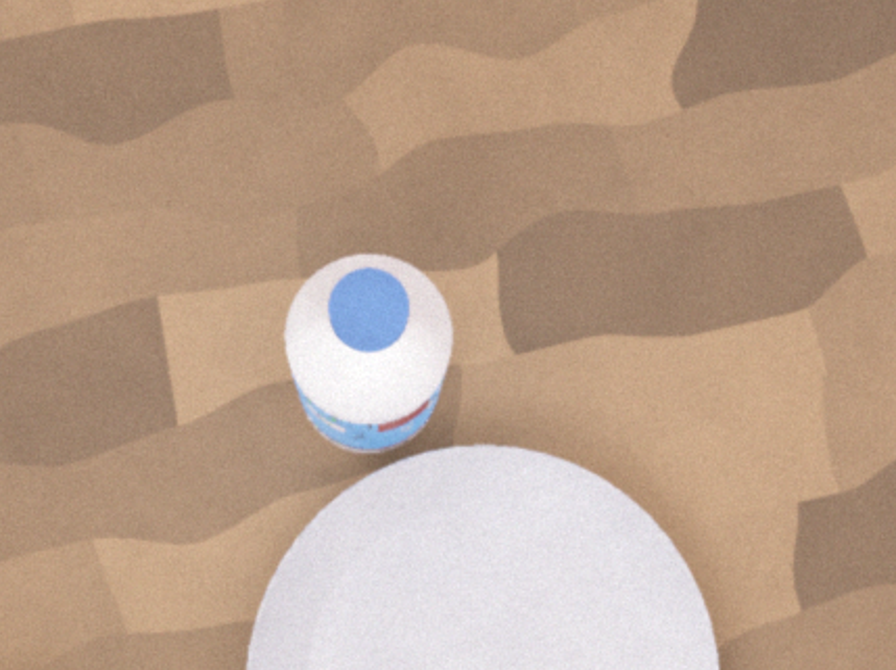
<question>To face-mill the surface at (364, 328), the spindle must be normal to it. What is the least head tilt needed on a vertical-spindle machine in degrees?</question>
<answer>0</answer>
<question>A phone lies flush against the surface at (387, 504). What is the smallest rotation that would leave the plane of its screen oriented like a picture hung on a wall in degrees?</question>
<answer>54</answer>
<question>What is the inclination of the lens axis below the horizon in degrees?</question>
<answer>79</answer>
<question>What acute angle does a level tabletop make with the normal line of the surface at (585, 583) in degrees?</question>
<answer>90</answer>
